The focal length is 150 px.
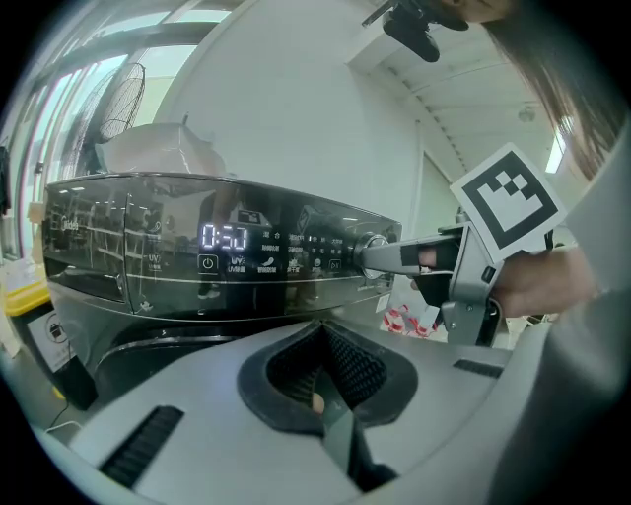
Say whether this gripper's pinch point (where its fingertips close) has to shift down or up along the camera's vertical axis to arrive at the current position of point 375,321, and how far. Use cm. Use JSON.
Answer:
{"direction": "down", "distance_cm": 8.4}

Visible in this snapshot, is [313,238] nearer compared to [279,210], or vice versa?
[279,210]

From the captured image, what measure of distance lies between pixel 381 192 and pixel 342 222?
125.2 cm

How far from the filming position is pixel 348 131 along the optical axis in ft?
3.051

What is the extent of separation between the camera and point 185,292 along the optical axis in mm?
105

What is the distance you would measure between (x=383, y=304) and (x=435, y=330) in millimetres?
1168

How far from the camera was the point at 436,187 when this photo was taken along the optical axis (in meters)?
1.989

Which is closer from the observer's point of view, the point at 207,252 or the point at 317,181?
the point at 207,252

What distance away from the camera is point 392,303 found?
1.250 metres

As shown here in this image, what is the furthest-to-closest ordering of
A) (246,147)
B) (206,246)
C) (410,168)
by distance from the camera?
1. (410,168)
2. (246,147)
3. (206,246)

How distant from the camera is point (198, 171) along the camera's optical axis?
166 mm

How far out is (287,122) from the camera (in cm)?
73.3

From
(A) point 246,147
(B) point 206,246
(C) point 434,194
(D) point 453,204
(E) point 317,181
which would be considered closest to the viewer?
(B) point 206,246

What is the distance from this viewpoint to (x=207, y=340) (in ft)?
0.364

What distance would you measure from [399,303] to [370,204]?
904 mm

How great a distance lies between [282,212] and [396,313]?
114.6 cm

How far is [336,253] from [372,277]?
66 mm

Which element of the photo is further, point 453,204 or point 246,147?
point 453,204

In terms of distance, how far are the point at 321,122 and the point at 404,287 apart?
144.0 centimetres

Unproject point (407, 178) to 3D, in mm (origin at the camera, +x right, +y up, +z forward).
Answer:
(960, 771, 1360)

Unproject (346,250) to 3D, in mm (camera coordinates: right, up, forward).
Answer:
(36, 0, 185)

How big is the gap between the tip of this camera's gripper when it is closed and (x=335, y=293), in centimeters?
8.1

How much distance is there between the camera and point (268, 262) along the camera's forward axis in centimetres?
13.8

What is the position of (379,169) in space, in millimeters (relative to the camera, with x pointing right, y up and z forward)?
(529, 699, 1140)

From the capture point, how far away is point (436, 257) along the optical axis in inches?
4.13

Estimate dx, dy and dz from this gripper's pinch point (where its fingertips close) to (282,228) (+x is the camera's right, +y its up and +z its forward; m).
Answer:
(-0.042, 0.074, 0.030)

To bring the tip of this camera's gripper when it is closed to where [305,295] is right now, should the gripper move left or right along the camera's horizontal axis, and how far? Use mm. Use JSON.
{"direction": "left", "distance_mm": 22}
